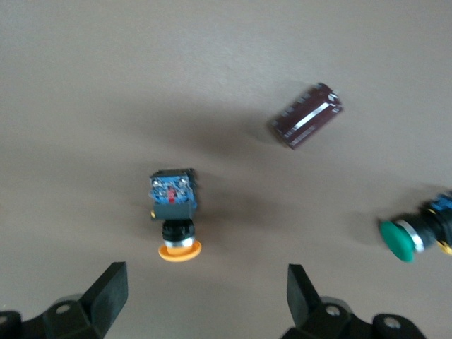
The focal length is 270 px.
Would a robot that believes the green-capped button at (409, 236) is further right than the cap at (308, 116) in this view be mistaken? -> No
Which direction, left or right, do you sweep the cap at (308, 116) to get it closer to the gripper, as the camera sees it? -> Left
